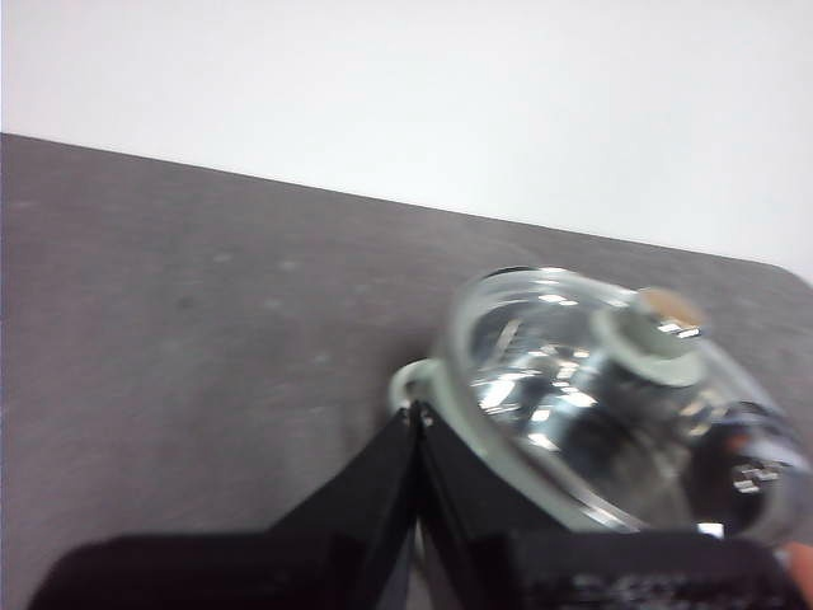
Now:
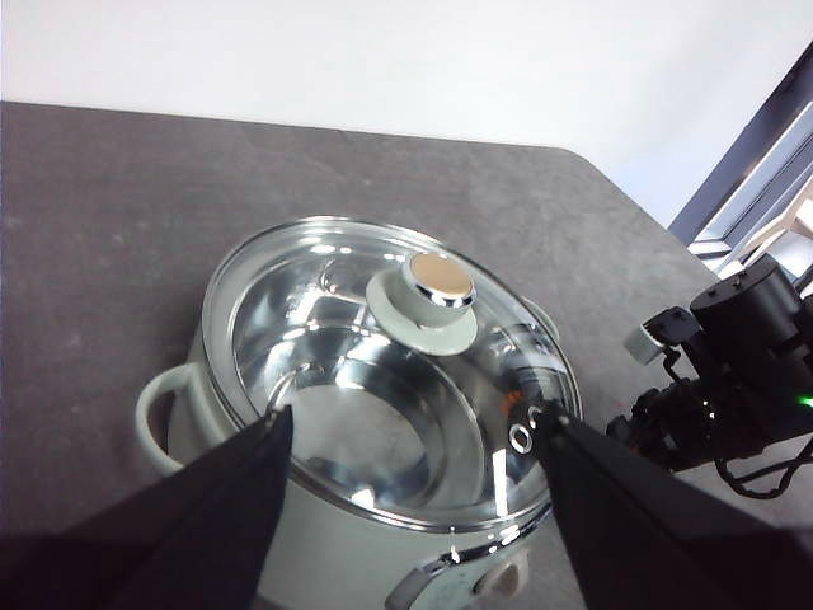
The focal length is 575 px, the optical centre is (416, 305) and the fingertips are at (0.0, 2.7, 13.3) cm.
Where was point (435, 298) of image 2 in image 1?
[666, 329]
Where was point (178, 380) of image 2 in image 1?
[424, 371]
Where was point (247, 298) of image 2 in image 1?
[482, 321]
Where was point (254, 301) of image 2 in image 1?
[486, 329]
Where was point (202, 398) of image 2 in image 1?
[444, 388]
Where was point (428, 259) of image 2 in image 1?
[661, 296]
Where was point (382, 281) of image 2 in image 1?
[611, 315]
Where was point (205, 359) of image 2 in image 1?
[447, 356]
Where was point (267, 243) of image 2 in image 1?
[501, 282]
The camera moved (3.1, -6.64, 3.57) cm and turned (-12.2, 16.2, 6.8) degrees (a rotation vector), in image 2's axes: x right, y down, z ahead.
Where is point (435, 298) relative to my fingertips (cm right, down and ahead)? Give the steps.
Match in image 1: (666, 329)
Lens distortion: small
Without the rotation = (666, 329) rotated by (12.2, -16.2, -6.8) degrees = (486, 189)
Disparity in y = 189 - 298 = -109 px
Pixels from centre = 189 - 305 = -116 px
Depth = (focal length · move down - pixels from centre · move ahead) / disparity = (575 · (-6.64) - (-116) · 3.57) / (-109) = (-3818 - (-414.12)) / (-109) = -3403.88 / (-109) = 31.2 cm
Right of the camera = (x - centre x) · depth / focal length = (435 - 416) · 31.2 / 575 = 1.0 cm
Down from the camera = (y - centre y) · depth / focal length = (298 - 305) · 31.2 / 575 = -0.4 cm
Offset = (right, down, depth) - fingertips = (1.0, -0.4, 31.2) - (0.0, 2.7, 13.3) = (1.0, -3.1, 17.9) cm
Between the fingers? no
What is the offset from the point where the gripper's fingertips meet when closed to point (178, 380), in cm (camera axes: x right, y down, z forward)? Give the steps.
Match in image 1: (424, 371)
Lens distortion: small
Without the rotation = (424, 371) rotated by (12.2, -16.2, -6.8) degrees = (258, 256)
Disparity in y = 256 - 380 = -124 px
Pixels from centre = 256 - 305 = -49 px
Depth = (focal length · move down - pixels from centre · move ahead) / disparity = (575 · (-6.64) - (-49) · 3.57) / (-124) = (-3818 - (-174.93)) / (-124) = -3643.07 / (-124) = 29.4 cm
Right of the camera = (x - centre x) · depth / focal length = (178 - 416) · 29.4 / 575 = -12.2 cm
Down from the camera = (y - centre y) · depth / focal length = (380 - 305) · 29.4 / 575 = 3.8 cm
Offset = (right, down, depth) - fingertips = (-12.2, 3.8, 29.4) - (0.0, 2.7, 13.3) = (-12.2, 1.1, 16.1) cm
Between the fingers? no
